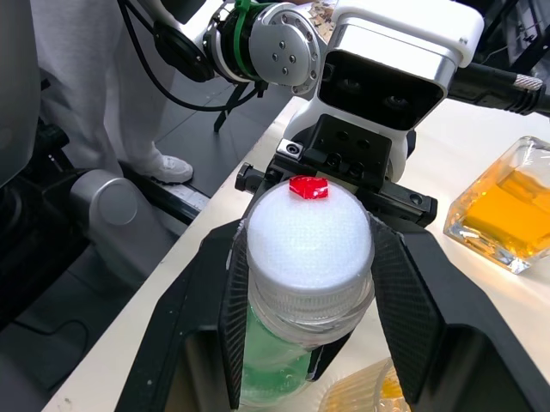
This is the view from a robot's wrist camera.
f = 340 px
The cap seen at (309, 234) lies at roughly 9.1 centimeters from the camera.
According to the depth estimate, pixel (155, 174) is 103.6 centimeters from the camera.
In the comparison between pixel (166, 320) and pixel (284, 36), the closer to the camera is pixel (166, 320).
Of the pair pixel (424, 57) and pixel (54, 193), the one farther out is pixel (54, 193).
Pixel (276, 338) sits 11.1 centimeters from the camera.
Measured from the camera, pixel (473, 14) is 9.9 centimeters away.
